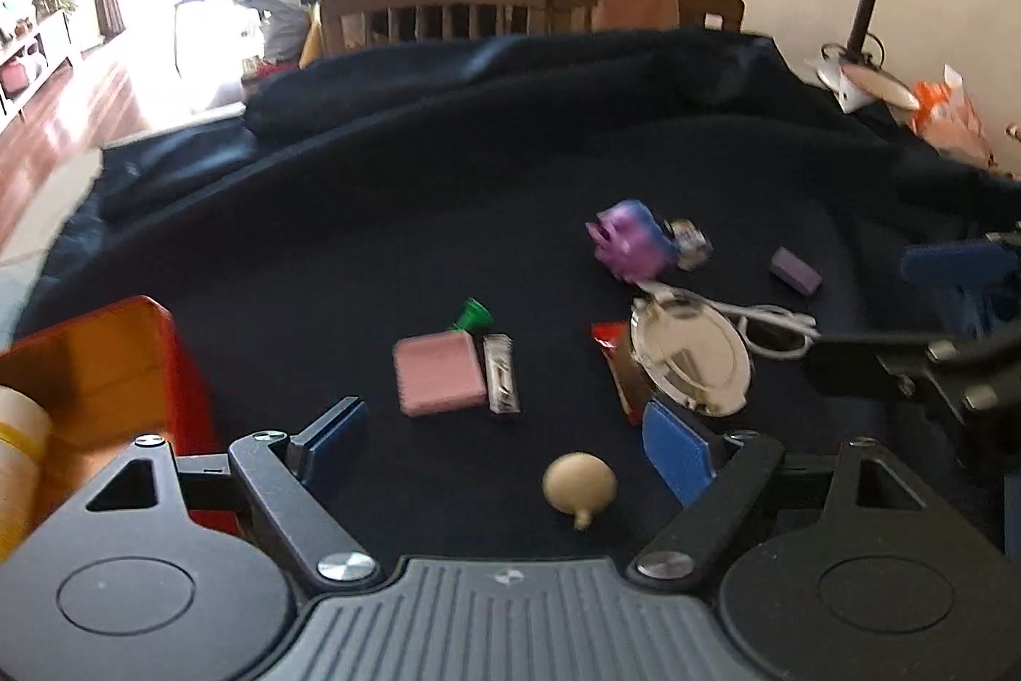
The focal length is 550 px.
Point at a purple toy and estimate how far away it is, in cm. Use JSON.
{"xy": [631, 245], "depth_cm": 31.9}
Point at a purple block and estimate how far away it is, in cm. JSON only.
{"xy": [796, 271], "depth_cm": 34.5}
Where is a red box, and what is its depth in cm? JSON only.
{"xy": [85, 373], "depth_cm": 24.1}
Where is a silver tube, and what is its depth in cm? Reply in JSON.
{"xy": [501, 383], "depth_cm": 28.0}
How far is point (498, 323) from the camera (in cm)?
32.0
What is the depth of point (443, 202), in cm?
39.6
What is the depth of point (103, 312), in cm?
23.0
